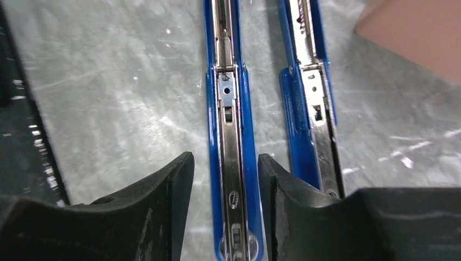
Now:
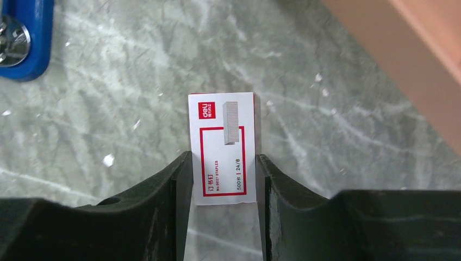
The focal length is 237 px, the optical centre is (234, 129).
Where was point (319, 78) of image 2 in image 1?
out of view
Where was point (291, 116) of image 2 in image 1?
out of view
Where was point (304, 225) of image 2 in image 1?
on the gripper
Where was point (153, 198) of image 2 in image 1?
on the gripper
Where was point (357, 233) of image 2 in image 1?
on the gripper
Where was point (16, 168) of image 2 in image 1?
out of view
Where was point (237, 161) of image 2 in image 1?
out of view
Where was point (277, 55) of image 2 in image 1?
out of view
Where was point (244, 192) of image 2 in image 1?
out of view
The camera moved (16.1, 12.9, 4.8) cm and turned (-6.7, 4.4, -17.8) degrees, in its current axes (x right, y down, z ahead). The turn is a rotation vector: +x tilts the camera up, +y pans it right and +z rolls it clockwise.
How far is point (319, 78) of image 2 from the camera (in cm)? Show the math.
Match in image 1: out of view, so can't triangulate
Depth ≈ 15.1 cm
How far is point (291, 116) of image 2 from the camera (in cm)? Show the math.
Match in image 1: out of view, so can't triangulate
Depth ≈ 15.3 cm
